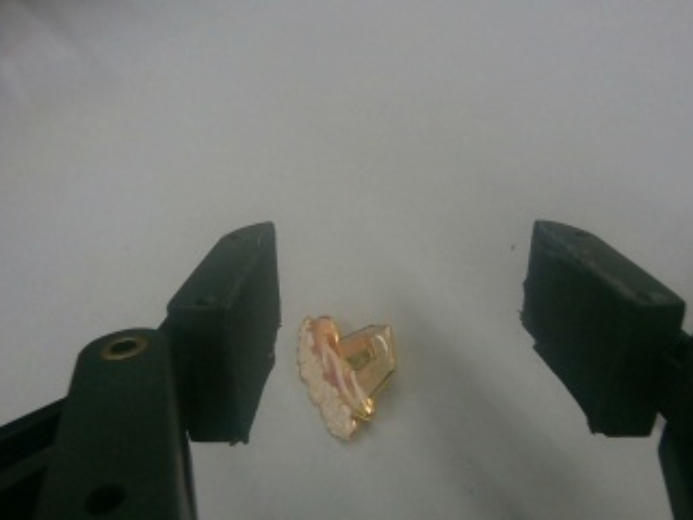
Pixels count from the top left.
A string stretched from point (204, 37) to point (620, 57) would measure 7.9 inches.
The distance from the camera to point (115, 146) is 8.3 inches.
Measured point to point, point (466, 352) and point (260, 410) are 2.5 inches apart.
The picture puts point (464, 345) at a depth of 5.6 inches.
The z-distance from the camera to point (260, 410) is 5.5 inches.
The camera is separated from point (620, 57) by 7.8 inches.
For point (466, 352) versus point (204, 37), closer to the camera is point (466, 352).
